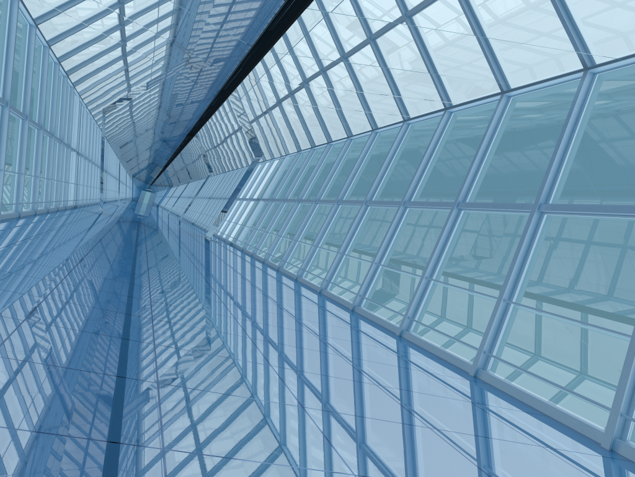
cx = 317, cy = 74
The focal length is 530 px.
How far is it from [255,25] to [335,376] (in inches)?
166

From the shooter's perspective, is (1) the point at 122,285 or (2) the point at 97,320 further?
(1) the point at 122,285

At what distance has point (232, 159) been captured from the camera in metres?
29.2

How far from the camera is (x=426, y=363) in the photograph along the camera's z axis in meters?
6.44

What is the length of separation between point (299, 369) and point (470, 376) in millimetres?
2808

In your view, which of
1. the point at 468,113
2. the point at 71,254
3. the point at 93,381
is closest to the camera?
the point at 93,381

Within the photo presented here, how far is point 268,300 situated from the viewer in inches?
335

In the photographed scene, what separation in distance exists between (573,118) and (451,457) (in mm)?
5538

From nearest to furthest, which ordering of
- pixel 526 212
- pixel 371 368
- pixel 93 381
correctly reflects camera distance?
1. pixel 93 381
2. pixel 371 368
3. pixel 526 212

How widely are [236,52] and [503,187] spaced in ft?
128

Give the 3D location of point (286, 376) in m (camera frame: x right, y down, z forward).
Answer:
(-0.26, 2.48, 4.32)

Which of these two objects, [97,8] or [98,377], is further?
[97,8]

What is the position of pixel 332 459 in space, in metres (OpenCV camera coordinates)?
(0.08, 2.11, 2.87)

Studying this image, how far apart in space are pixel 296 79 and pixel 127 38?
3.64 metres

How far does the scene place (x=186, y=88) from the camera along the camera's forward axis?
12.3 m

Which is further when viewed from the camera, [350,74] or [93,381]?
[350,74]

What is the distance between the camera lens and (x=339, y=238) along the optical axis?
30.5m

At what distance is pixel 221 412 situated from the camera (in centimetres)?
317

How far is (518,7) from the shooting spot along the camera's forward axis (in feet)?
18.8

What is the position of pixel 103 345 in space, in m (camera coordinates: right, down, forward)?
(-1.60, 2.02, 3.93)

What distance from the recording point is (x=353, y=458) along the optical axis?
2.96 m

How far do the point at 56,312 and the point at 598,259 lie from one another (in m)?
50.5

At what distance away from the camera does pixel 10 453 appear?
84.4 inches
